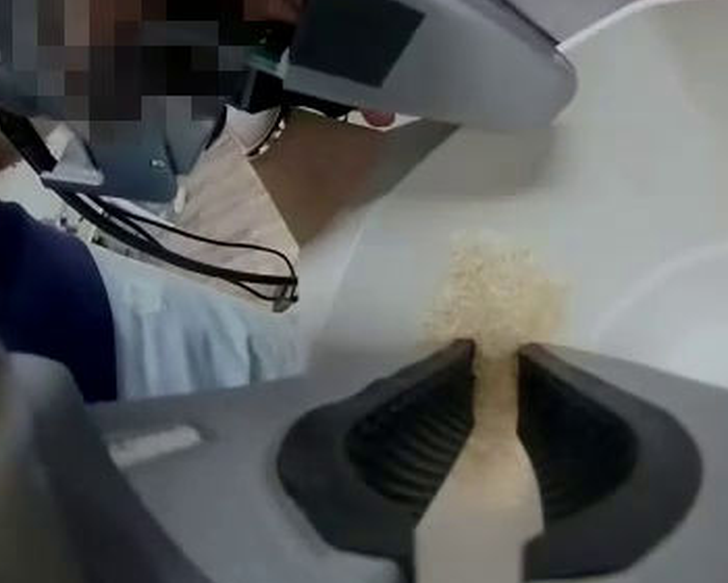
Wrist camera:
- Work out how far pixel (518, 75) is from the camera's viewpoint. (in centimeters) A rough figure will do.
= 5
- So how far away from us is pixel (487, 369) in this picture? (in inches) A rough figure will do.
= 4
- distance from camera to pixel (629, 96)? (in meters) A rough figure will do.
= 0.07
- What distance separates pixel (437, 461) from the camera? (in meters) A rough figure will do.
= 0.11
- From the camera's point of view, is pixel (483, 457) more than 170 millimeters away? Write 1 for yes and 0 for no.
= 0
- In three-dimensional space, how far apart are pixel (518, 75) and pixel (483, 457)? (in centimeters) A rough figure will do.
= 14
